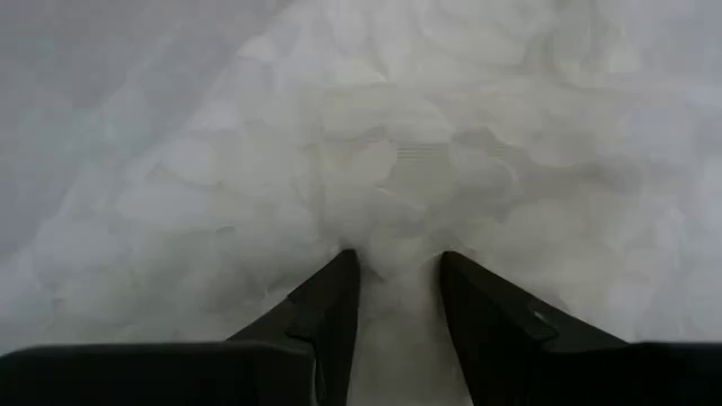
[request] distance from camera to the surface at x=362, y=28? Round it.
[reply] 0.11 metres.
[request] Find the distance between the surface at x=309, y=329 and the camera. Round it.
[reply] 0.06 metres.
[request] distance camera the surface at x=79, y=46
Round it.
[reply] 0.09 metres.
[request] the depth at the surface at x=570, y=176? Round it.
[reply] 0.11 metres.
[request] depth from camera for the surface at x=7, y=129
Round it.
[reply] 0.09 metres.
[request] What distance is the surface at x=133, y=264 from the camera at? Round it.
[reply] 0.10 metres.
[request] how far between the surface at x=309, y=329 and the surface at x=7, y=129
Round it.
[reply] 0.09 metres.
